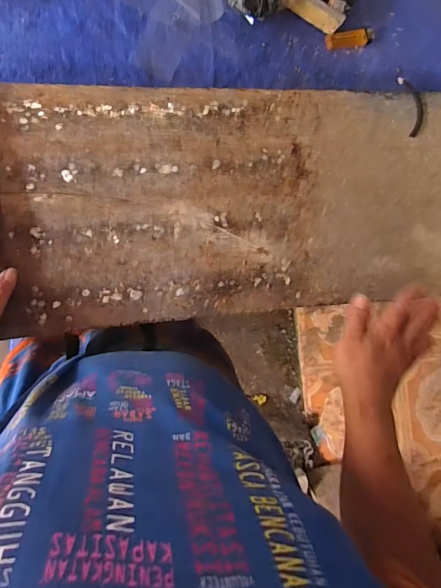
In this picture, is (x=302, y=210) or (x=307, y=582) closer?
(x=307, y=582)

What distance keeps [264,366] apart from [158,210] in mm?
1150

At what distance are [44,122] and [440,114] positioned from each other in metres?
0.553

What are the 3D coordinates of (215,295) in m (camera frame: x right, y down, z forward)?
(-0.010, -0.007, 0.501)

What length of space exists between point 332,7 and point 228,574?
0.639 meters

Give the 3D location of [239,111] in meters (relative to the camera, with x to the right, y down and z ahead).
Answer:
(0.025, -0.245, 0.469)

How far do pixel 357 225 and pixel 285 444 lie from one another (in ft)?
3.682

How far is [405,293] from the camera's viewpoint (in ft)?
1.727

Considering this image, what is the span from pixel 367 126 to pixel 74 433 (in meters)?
0.514

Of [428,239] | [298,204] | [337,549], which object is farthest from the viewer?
[428,239]

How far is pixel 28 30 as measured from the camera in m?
0.411

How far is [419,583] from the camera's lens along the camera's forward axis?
1.348ft

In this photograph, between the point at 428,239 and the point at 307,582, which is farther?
the point at 428,239

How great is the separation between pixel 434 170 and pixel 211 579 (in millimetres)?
562

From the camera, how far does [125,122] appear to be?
428 millimetres

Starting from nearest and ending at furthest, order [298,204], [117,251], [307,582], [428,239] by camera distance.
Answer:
[307,582] → [117,251] → [298,204] → [428,239]

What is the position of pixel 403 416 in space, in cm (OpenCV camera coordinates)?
(65.8, 40.8, 166.4)

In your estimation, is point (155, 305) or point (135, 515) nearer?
point (135, 515)

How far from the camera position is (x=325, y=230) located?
1.755 feet

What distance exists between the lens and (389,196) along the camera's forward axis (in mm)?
554

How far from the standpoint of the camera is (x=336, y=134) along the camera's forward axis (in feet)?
1.686

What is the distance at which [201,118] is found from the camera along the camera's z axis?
1.490 feet

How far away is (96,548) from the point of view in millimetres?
225
